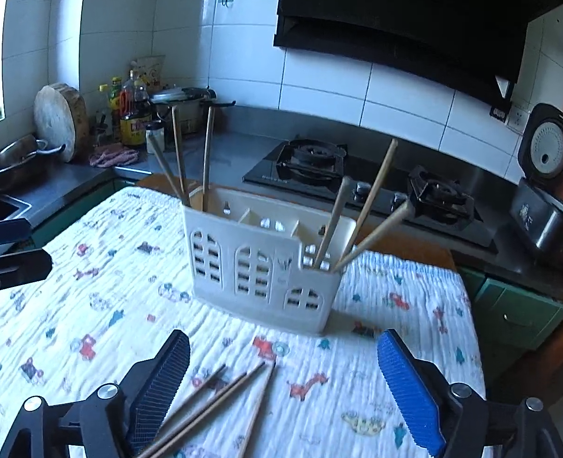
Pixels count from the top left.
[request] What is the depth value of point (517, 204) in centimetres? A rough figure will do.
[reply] 73
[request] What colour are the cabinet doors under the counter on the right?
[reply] The cabinet doors are green.
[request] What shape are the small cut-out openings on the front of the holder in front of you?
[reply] They are arched window shapes, divided into smaller panes.
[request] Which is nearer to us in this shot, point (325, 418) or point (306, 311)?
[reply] point (325, 418)
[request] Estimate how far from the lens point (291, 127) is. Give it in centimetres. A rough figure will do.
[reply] 111
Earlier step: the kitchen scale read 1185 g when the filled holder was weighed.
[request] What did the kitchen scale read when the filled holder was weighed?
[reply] 1185 g
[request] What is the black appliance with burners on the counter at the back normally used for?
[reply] It is a gas stove, normally used for cooking food.
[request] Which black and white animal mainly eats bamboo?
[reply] The giant panda
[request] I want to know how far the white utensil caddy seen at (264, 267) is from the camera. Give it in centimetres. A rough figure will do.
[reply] 31
